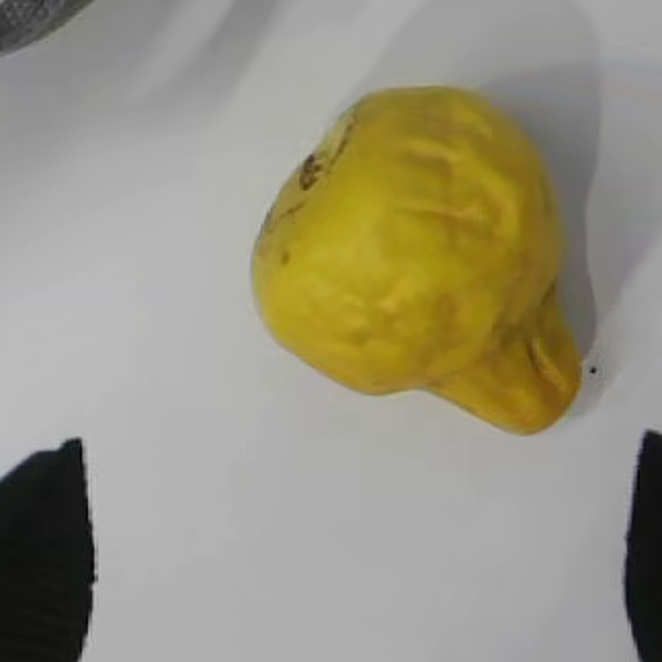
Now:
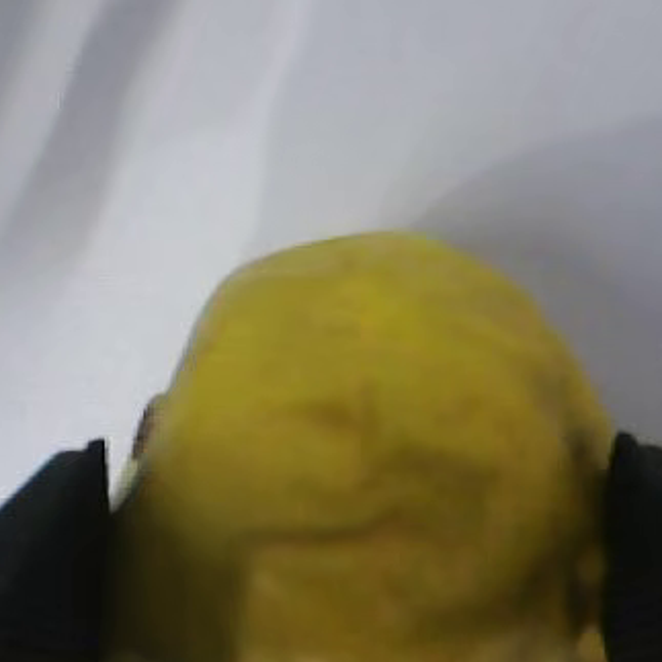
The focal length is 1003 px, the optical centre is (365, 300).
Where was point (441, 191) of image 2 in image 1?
[461, 83]
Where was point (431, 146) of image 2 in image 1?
[459, 55]
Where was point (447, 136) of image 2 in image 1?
[469, 51]
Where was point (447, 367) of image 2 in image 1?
[483, 124]
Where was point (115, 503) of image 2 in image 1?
on the gripper
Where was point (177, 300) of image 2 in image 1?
[284, 131]
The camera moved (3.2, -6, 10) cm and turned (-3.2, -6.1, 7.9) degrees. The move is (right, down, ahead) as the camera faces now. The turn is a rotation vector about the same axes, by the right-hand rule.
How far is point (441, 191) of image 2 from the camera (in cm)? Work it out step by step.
Match in image 1: (461, 83)
Lens distortion: small
Without the rotation = (461, 83) rotated by (3.2, 6.1, -7.9) degrees = (536, 1)
Shift in y = 1 - 191 = -190 px
Pixels from centre = 1 - 300 = -299 px
Depth = (focal length * move down - pixels from centre * move ahead) / shift = (1003 * (-6) - (-299) * 10) / (-190) = (-6018 - (-2990)) / (-190) = -3028 / (-190) = 15.9 cm
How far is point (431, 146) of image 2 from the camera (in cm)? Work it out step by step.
Match in image 1: (459, 55)
Lens distortion: small
Without the rotation = (459, 55) rotated by (3.2, 6.1, -7.9) degrees = (530, -28)
Shift in y = -28 - 146 = -174 px
Pixels from centre = -28 - 300 = -328 px
Depth = (focal length * move down - pixels from centre * move ahead) / shift = (1003 * (-6) - (-328) * 10) / (-174) = (-6018 - (-3280)) / (-174) = -2738 / (-174) = 15.7 cm
